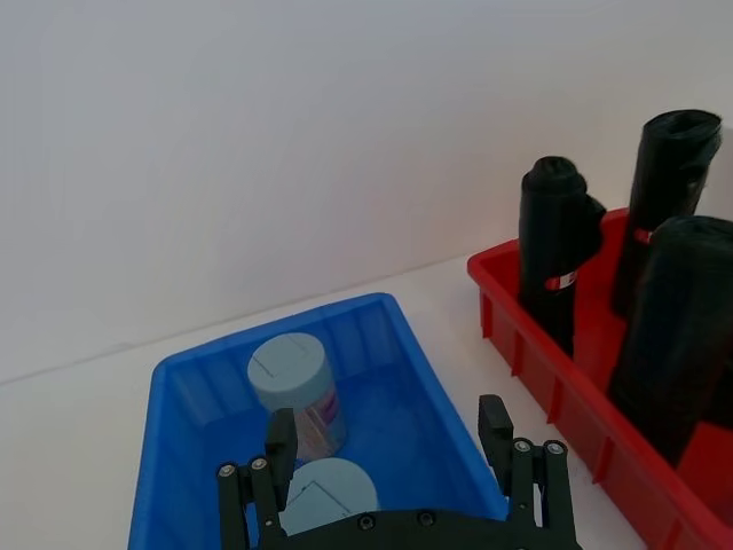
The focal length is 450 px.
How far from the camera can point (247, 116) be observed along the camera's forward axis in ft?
1.147

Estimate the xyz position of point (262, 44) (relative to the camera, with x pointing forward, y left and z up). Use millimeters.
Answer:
(326, 77, 163)

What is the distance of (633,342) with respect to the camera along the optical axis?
0.721ft

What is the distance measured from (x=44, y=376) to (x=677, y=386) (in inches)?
19.32

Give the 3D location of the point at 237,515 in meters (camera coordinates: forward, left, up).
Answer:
(0.143, 0.042, -0.078)

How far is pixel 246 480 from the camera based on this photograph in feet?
0.505

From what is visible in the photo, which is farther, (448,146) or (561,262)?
(448,146)

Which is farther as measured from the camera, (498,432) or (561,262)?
(561,262)

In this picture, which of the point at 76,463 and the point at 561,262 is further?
the point at 76,463

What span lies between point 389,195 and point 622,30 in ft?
0.822

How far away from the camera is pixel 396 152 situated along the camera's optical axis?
1.314ft

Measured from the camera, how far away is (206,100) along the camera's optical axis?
0.335 metres

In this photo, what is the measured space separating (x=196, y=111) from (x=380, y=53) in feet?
0.487

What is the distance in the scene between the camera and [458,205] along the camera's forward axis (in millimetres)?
449

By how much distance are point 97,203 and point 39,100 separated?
0.080 metres

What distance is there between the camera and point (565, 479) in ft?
0.473

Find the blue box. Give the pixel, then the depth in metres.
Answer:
(378, 343), 0.351 metres

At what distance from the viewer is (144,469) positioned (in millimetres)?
236
